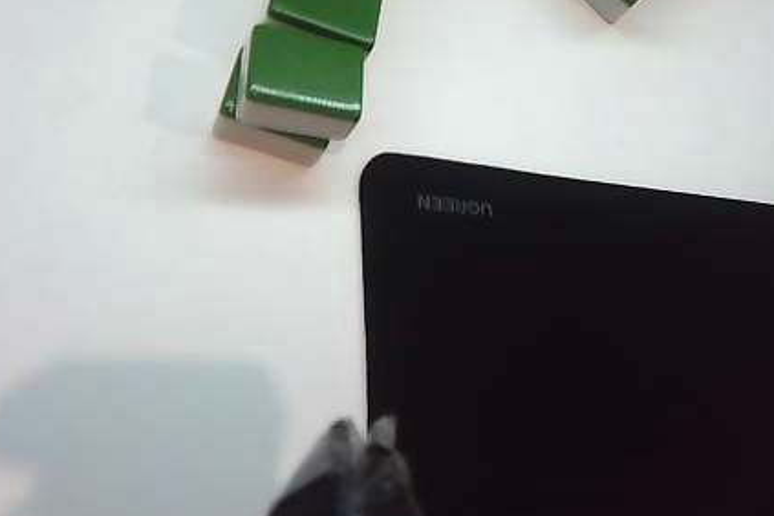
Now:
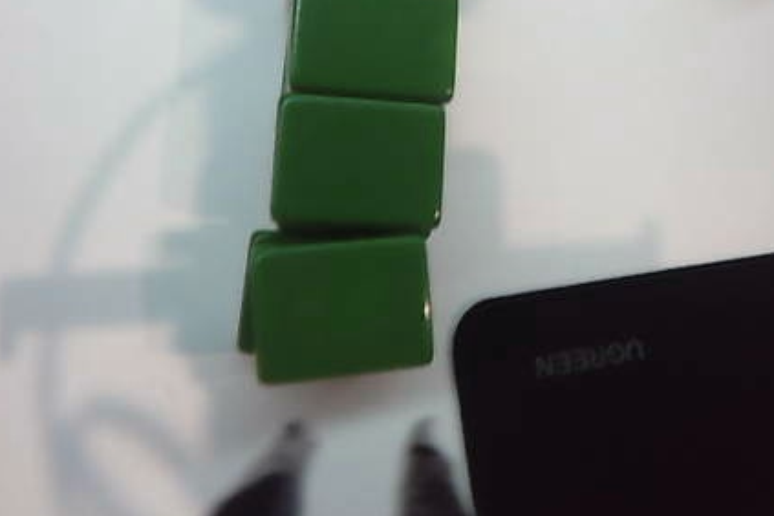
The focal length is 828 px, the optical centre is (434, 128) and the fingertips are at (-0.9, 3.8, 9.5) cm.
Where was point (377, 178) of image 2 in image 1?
[338, 8]
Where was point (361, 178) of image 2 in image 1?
[328, 5]
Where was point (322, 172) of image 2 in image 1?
out of view
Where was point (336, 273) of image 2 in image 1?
[307, 49]
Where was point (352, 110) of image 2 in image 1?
out of view
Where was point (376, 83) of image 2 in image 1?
out of view
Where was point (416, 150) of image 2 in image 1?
[363, 2]
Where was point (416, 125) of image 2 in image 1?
out of view
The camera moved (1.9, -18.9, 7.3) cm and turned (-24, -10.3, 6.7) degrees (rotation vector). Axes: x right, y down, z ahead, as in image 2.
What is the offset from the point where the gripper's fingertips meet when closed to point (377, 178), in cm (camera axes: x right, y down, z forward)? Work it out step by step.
Same point in image 1: (338, 8)
Lens distortion: small
Without the rotation = (338, 8) rotated by (24, 10.3, -6.7) degrees = (448, -386)
Shift in y = -386 - 178 = -564 px
Pixels from centre = -386 - 128 = -514 px
Depth = (focal length * move down - pixels from centre * move ahead) / shift = (828 * (-18.9) - (-514) * 7.3) / (-564) = (-15649.2 - (-3752.2)) / (-564) = -11897 / (-564) = 21.1 cm
Right of the camera = (x - centre x) * depth / focal length = (377 - 434) * 21.1 / 828 = -1.5 cm
Down from the camera = (y - centre y) * depth / focal length = (178 - 128) * 21.1 / 828 = 1.3 cm
From the fingertips = (right, down, depth) - fingertips = (-1.5, 1.3, 21.1) - (-0.9, 3.8, 9.5) = (-0.6, -2.5, 11.6) cm
Would the fingertips close on that exact spot? no
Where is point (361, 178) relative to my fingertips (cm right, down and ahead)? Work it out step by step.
Same point in image 1: (328, 5)
Lens distortion: small
Without the rotation = (328, 5) rotated by (24, 10.3, -6.7) degrees = (436, -388)
Shift in y = -388 - 178 = -566 px
Pixels from centre = -388 - 128 = -516 px
Depth = (focal length * move down - pixels from centre * move ahead) / shift = (828 * (-18.9) - (-516) * 7.3) / (-566) = (-15649.2 - (-3766.8)) / (-566) = -11882.4 / (-566) = 21.0 cm
Right of the camera = (x - centre x) * depth / focal length = (361 - 434) * 21.0 / 828 = -1.9 cm
Down from the camera = (y - centre y) * depth / focal length = (178 - 128) * 21.0 / 828 = 1.3 cm
From the fingertips = (right, down, depth) - fingertips = (-1.9, 1.3, 21.0) - (-0.9, 3.8, 9.5) = (-1.0, -2.5, 11.5) cm
Would the fingertips close on that exact spot? no
